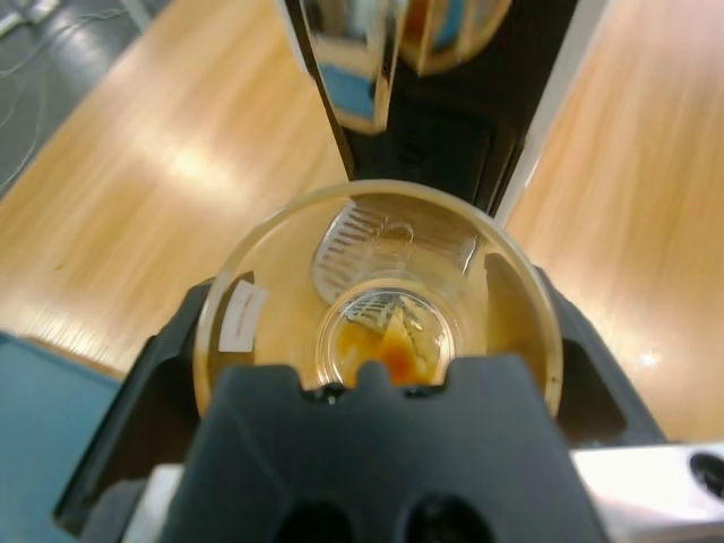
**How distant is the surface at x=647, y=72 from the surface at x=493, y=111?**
243 mm

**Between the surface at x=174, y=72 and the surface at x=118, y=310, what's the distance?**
236 mm

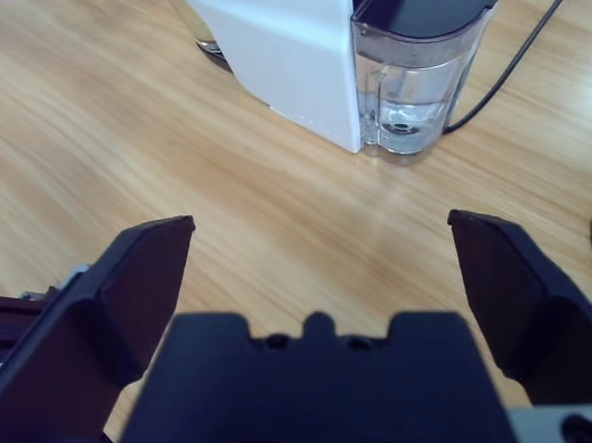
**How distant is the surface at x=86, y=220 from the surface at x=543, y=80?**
540 mm

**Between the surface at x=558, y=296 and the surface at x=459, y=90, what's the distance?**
265 mm

